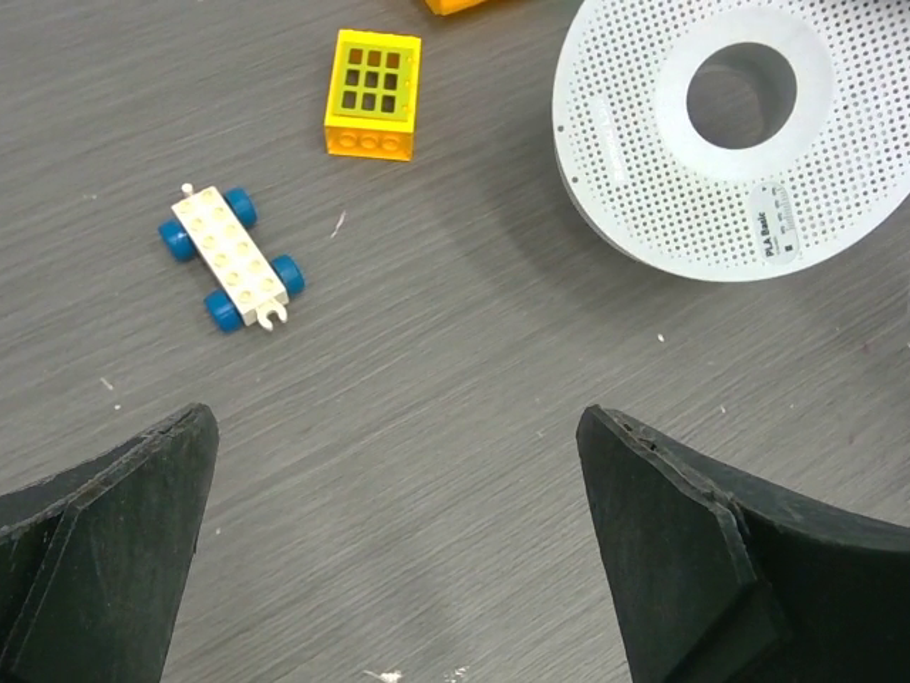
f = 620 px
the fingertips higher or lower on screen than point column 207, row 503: Higher.
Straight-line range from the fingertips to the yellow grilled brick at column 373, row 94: 14 inches.
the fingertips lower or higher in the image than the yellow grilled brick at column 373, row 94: Lower.
